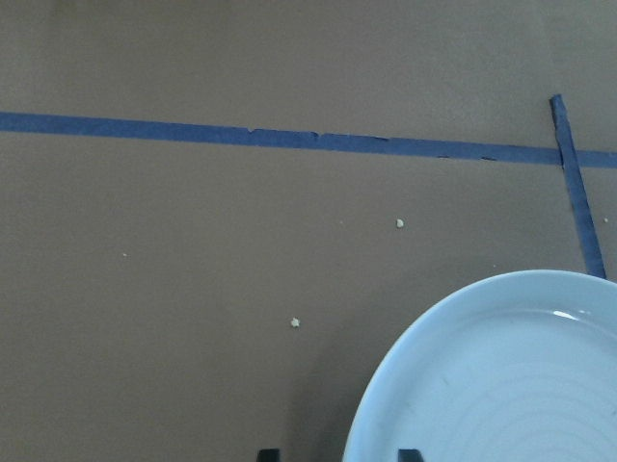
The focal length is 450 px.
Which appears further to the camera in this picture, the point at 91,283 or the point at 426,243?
the point at 426,243

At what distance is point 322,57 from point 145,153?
9.9 centimetres

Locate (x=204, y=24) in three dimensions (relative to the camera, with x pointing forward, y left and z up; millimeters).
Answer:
(221, 51, 103)

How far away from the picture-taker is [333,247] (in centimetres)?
19.1

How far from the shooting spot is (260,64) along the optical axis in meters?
0.22

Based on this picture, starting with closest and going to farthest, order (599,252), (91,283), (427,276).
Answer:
(91,283) < (427,276) < (599,252)

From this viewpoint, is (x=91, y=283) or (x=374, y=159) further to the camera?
(x=374, y=159)

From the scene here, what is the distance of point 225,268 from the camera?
0.18m

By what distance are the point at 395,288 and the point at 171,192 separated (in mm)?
103

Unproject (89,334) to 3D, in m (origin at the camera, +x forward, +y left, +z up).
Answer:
(0.167, 0.082, -0.038)

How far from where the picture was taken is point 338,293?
0.608ft

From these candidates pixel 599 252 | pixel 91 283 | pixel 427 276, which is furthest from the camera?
pixel 599 252

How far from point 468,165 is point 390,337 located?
93 mm

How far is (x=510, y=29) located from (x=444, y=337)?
18.0 centimetres

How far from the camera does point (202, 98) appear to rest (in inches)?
8.15

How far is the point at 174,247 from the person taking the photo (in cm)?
18.2

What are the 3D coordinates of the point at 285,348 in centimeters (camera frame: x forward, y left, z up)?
(17.5, 0.9, -4.5)

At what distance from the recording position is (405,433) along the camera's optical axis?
0.17 m

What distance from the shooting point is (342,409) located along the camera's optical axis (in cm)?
17.1

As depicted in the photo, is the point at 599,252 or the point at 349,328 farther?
the point at 599,252

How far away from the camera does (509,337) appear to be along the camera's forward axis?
0.608ft

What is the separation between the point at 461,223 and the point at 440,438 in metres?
0.09

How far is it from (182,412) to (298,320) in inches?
2.13
